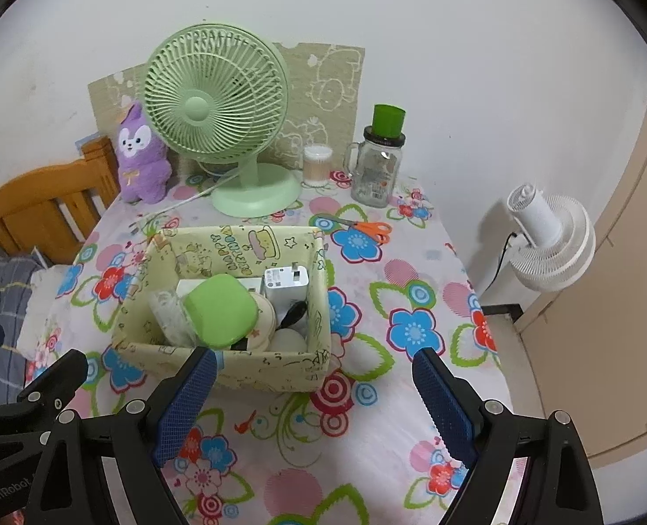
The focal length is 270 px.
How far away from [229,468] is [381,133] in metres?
0.498

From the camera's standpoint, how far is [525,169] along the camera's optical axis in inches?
23.12

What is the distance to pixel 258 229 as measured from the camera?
29.4 cm

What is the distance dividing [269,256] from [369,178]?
245 mm

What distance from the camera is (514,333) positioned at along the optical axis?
1165 millimetres

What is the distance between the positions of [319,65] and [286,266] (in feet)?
1.292

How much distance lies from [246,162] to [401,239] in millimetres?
298

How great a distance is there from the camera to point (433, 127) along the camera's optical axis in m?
0.521

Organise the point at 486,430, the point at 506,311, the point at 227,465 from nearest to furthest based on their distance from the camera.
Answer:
1. the point at 486,430
2. the point at 227,465
3. the point at 506,311

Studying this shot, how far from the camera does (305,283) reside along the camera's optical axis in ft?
0.957

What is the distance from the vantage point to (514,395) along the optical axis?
0.939 m

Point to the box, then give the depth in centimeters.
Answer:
(228,363), 18.9 centimeters

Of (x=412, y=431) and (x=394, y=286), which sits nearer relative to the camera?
(x=412, y=431)

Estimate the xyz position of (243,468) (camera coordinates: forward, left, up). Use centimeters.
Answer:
(20.2, 7.8, -20.3)

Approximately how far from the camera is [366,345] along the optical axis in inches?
12.21

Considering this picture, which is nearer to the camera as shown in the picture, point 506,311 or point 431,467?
point 431,467

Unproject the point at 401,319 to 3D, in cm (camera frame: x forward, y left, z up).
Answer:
(33.8, -10.3, -7.4)

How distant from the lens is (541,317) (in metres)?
0.996
